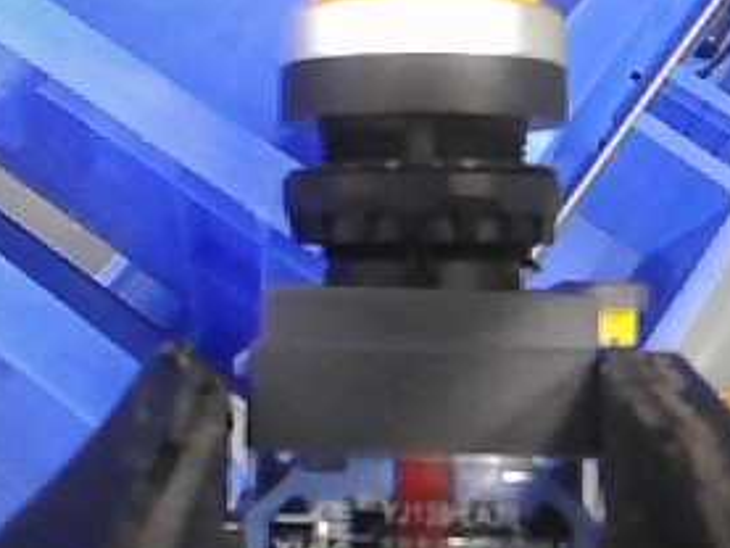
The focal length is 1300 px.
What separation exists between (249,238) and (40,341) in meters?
0.059

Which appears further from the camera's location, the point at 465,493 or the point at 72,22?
the point at 72,22

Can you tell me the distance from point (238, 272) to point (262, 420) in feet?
0.702

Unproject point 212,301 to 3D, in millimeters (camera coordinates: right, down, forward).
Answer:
(-43, 8, 371)

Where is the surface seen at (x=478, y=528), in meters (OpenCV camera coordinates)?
(0.010, 0.022, 0.117)

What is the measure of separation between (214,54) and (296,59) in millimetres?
375

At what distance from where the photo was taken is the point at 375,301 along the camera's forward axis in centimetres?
11.7

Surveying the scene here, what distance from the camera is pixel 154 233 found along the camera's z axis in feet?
1.150

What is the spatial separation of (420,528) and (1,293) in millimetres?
166

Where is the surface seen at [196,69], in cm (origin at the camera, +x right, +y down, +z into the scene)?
(-6.4, -7.7, 48.7)

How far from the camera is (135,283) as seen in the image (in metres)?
0.415

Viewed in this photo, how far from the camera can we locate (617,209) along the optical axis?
3.518 ft

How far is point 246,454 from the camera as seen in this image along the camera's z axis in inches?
4.60

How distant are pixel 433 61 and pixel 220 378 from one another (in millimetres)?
34

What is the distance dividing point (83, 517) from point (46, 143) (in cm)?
26.4

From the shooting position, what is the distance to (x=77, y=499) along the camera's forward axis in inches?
3.49

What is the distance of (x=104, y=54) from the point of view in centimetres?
29.8

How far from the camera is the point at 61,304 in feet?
0.863

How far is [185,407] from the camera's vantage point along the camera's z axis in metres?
0.103

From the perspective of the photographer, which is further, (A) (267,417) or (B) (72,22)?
(B) (72,22)
